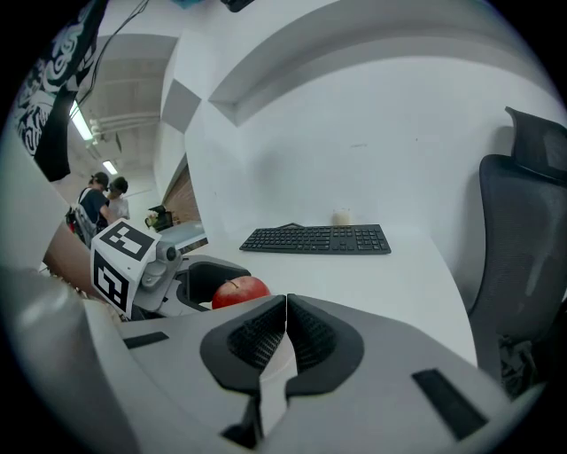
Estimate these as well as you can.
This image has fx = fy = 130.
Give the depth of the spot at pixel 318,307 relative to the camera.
82 mm.
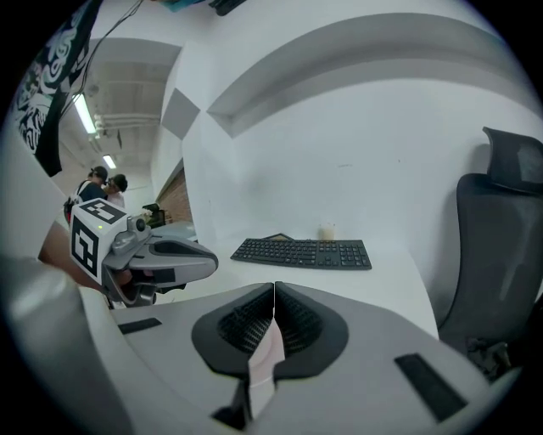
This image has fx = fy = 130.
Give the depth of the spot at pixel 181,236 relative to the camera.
1040 mm.
